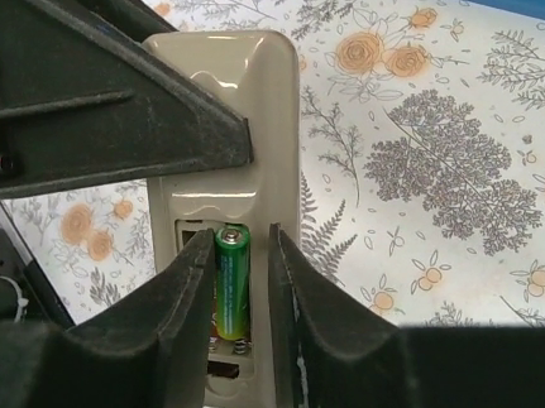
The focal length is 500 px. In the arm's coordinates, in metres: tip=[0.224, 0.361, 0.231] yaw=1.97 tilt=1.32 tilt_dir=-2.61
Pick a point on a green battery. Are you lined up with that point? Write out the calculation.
Green battery: pixel (233, 240)
Going straight down, the gripper lands at: (241, 241)
Offset right in the picture ~ 0.000 m
Offset up in the picture ~ -0.001 m
Picture right, in the arm's axes = (cos(yaw), sin(yaw)) = (cos(1.97), sin(1.97)) = (-0.389, 0.921)
Picture up, in the arm's axes = (-sin(yaw), cos(yaw)) = (-0.921, -0.389)
Move = offset right * picture right + offset up * picture up = 0.000 * (-0.389, 0.921) + (-0.001) * (-0.921, -0.389) = (0.001, 0.000) m
Target = tip + move = (0.224, 0.361) + (0.001, 0.000) = (0.225, 0.361) m
Length of the move = sqrt(0.001**2 + 0.000**2) = 0.001 m
Lined up (within 0.02 m)? 0.001 < 0.02, so yes
